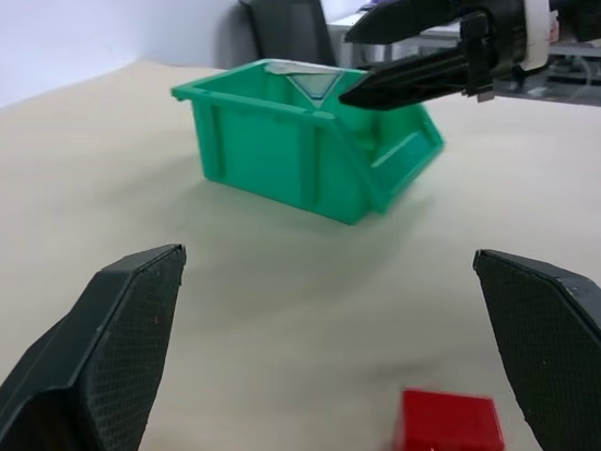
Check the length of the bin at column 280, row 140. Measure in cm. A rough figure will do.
21 centimetres
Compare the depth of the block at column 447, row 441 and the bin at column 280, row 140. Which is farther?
the bin
